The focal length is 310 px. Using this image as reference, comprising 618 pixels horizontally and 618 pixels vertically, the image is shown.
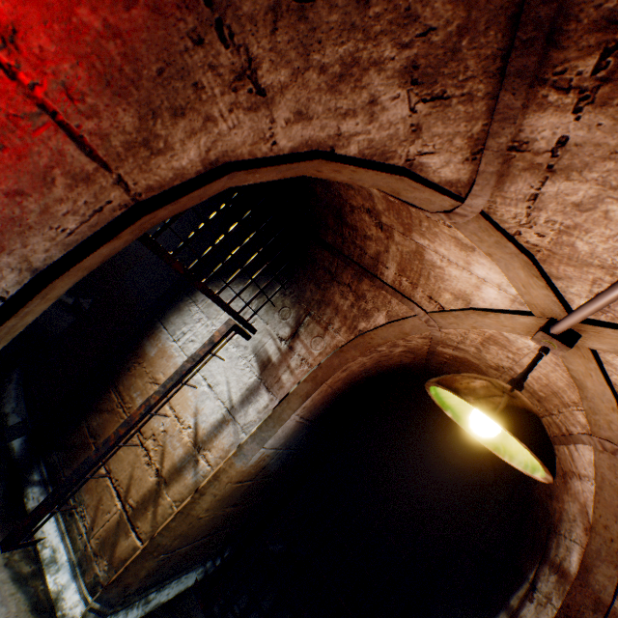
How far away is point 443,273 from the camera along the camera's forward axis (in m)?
1.56

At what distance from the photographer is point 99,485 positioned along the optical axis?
2.35 meters

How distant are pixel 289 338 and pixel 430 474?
475cm

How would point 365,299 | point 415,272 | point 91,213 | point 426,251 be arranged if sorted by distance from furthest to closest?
point 365,299, point 415,272, point 426,251, point 91,213

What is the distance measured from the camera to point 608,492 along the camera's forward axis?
1462 mm

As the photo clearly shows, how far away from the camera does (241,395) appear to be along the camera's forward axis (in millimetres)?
2359

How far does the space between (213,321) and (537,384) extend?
234 centimetres

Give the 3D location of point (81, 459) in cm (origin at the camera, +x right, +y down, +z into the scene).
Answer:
(-183, 121, 249)

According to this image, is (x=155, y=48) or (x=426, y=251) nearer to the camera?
(x=155, y=48)

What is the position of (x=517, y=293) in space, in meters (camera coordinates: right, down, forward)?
(0.86, -0.07, 1.27)

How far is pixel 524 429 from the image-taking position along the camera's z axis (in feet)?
3.08

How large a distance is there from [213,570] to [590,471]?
3158mm

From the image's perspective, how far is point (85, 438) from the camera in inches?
101

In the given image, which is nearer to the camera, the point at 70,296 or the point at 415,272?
the point at 415,272

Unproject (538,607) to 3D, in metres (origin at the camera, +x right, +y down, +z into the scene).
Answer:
(1.25, 1.62, 1.68)

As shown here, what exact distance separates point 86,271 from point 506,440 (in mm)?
1558

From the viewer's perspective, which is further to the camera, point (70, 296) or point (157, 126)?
point (70, 296)

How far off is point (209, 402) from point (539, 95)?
2462 millimetres

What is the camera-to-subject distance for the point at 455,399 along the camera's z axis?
1.35 m

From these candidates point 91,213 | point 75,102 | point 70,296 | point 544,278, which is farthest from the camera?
point 70,296

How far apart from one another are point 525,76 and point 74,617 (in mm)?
3384

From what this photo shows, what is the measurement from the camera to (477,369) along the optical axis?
215 cm

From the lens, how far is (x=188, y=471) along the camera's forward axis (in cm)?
222
